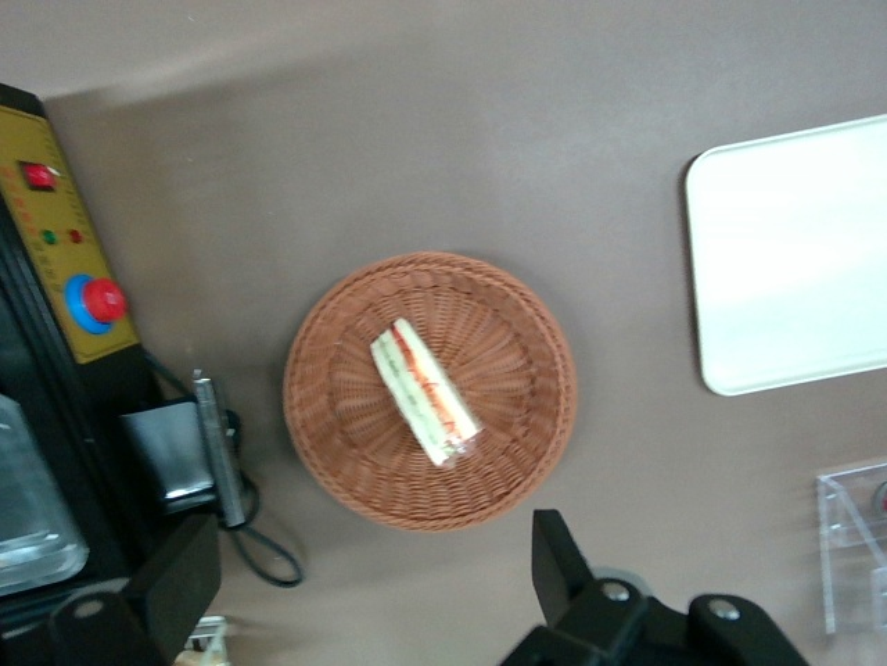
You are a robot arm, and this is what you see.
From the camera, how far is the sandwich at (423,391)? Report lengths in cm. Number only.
49.6
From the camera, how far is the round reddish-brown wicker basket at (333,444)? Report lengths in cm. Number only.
57.7
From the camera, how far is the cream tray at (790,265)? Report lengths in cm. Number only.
57.0
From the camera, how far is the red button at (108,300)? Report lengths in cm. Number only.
49.9
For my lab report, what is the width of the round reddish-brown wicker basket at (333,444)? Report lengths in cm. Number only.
29.3
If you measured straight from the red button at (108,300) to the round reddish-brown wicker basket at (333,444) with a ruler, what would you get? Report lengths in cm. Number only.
25.7
